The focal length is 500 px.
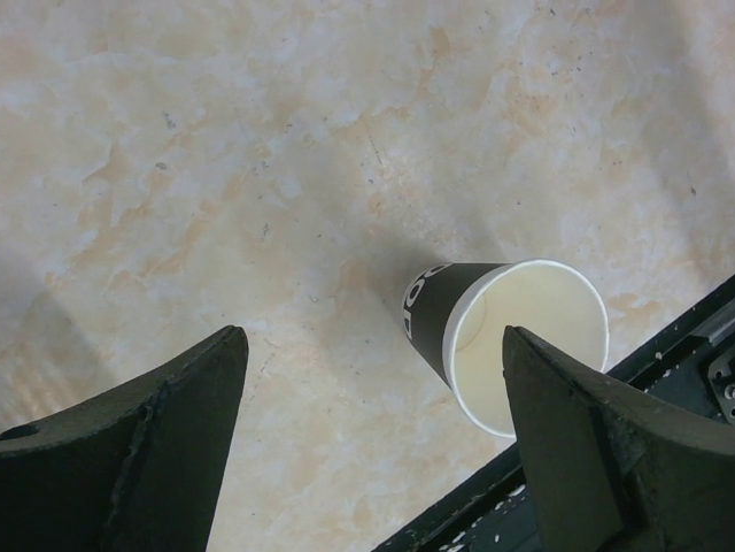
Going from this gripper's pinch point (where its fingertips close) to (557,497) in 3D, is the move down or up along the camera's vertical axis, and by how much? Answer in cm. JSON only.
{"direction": "down", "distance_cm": 2.8}

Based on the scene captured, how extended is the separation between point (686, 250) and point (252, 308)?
343 millimetres

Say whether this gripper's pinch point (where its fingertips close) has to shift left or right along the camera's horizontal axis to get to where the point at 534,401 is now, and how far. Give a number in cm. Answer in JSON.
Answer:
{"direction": "right", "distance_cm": 3.9}

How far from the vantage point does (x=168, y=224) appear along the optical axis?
0.289 m

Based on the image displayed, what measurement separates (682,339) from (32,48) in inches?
19.72

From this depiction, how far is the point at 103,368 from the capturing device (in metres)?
0.289

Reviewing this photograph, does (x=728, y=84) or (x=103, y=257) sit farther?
(x=728, y=84)

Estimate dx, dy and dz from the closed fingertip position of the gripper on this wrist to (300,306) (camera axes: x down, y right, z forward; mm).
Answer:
(0, -44, 167)

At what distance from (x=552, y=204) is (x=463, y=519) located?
0.799ft

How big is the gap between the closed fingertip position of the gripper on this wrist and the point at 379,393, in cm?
19.9

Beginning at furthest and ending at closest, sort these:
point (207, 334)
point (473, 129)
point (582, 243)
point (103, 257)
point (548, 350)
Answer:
point (582, 243)
point (473, 129)
point (207, 334)
point (103, 257)
point (548, 350)

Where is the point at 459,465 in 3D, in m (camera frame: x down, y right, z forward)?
(0.139, 0.068, 0.362)

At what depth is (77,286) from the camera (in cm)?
28.1

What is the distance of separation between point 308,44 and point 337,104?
3.8 centimetres

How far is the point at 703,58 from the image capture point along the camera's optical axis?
37.7cm

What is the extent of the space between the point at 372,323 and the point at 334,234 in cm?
6.5

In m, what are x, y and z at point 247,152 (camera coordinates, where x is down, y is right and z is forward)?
(-0.073, -0.071, 0.296)

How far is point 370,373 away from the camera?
0.335 m

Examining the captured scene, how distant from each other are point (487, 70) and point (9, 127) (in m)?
0.285

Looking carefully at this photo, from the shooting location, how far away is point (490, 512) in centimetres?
37.3

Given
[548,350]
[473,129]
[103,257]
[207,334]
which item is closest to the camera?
[548,350]

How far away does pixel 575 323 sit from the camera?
0.259m

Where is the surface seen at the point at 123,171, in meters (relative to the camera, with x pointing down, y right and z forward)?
(-0.059, -0.138, 0.280)

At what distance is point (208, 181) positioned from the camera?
0.960 ft

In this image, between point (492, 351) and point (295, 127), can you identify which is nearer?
point (295, 127)

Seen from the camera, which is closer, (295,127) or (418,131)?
(295,127)

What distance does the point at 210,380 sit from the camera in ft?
0.384
